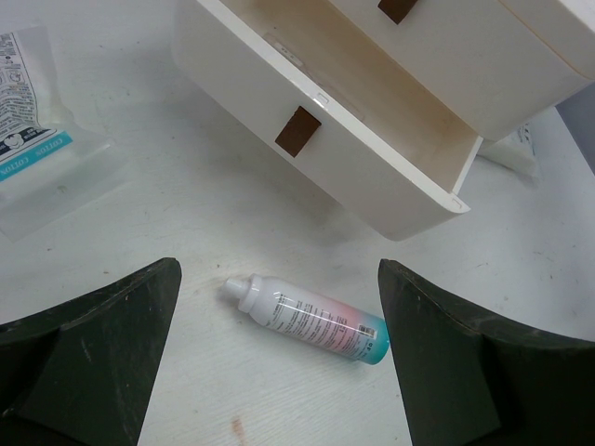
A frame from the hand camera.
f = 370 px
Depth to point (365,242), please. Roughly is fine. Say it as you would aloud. Forty-one centimetres.
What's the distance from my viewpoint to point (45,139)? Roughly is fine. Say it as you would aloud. Twenty-eight centimetres.
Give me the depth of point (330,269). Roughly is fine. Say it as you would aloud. Thirty-eight centimetres.
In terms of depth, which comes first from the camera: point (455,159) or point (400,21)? Point (400,21).
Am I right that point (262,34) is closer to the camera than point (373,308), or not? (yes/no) Yes.
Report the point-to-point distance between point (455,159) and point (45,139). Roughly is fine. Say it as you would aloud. Thirty-three centimetres.
